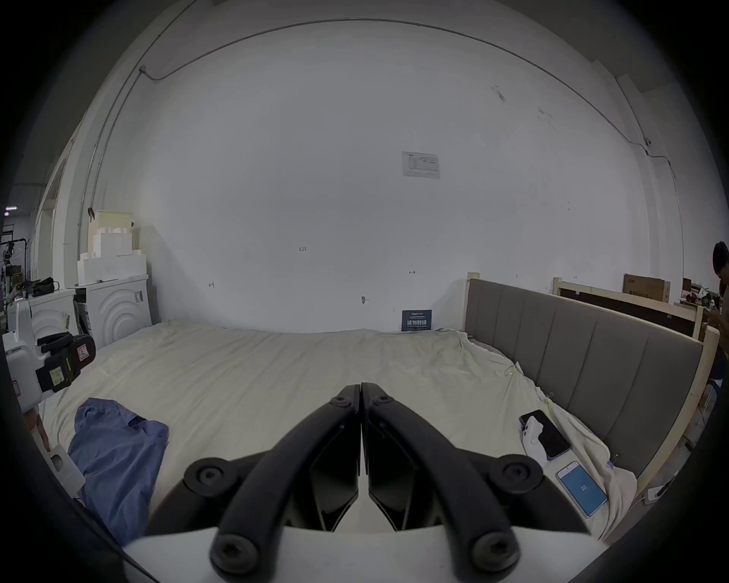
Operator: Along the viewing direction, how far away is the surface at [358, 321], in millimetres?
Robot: Approximately 1217 mm.
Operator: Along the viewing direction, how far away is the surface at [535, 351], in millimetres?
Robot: Approximately 538 mm.
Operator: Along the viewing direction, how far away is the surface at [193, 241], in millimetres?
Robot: Approximately 1122 mm.
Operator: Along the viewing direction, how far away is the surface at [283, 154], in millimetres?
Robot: Approximately 1064 mm.
